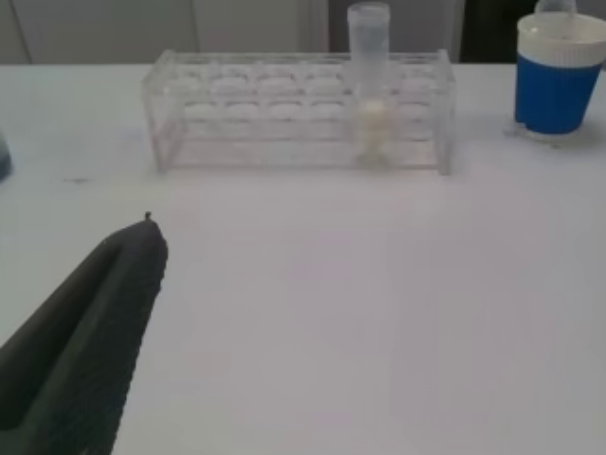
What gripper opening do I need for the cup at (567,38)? 6.8 centimeters
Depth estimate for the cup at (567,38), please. 50.0 centimeters
